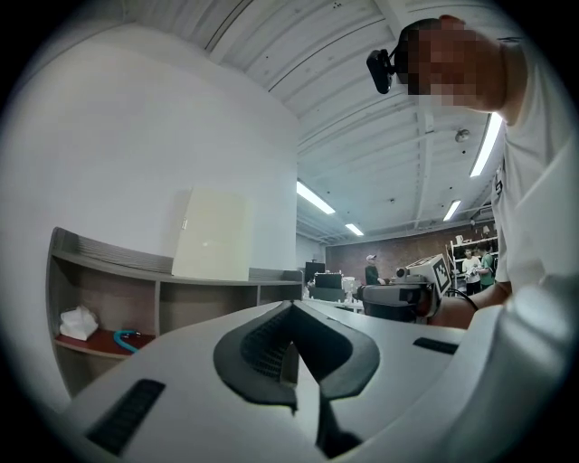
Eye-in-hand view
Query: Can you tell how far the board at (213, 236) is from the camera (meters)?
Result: Approximately 0.415 m.
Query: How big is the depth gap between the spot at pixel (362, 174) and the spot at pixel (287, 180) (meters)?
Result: Approximately 1.252 m.
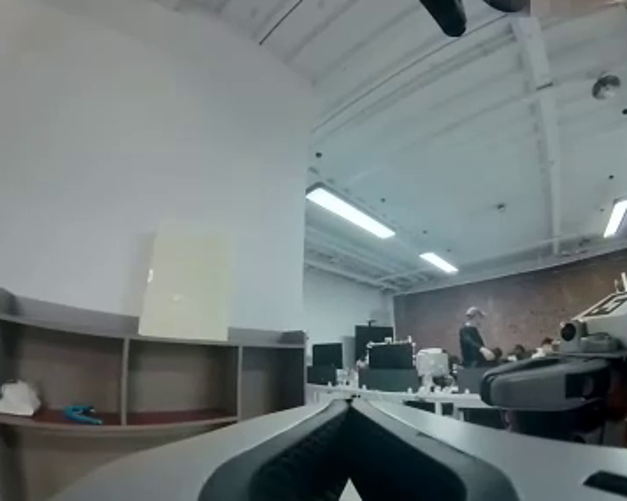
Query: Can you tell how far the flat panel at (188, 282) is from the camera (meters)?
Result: Approximately 0.742 m.
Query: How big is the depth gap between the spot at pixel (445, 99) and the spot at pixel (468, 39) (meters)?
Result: Approximately 0.470 m.
